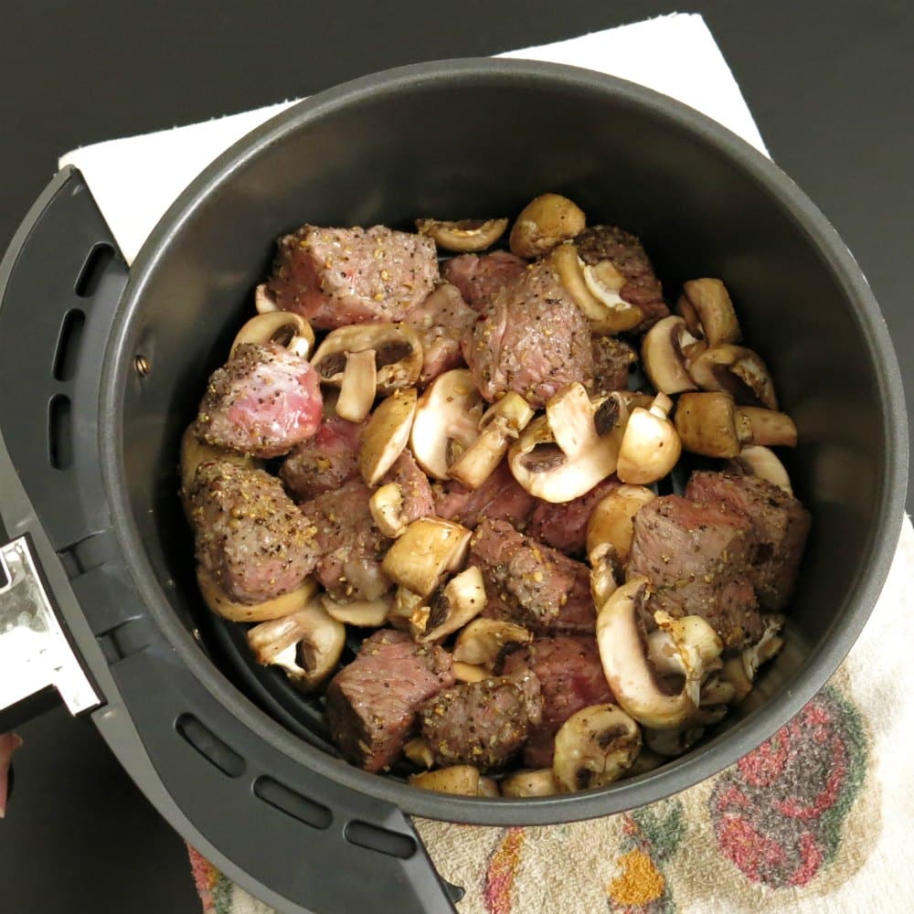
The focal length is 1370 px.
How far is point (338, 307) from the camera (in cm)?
39.2
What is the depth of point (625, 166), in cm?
38.6
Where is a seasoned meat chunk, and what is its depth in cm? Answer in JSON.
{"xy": [353, 274], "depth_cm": 38.9}
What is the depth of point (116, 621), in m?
0.331
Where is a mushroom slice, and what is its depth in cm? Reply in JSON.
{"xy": [637, 664], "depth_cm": 34.5}
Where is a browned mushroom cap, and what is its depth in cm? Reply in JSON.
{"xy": [462, 233], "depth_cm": 40.9}
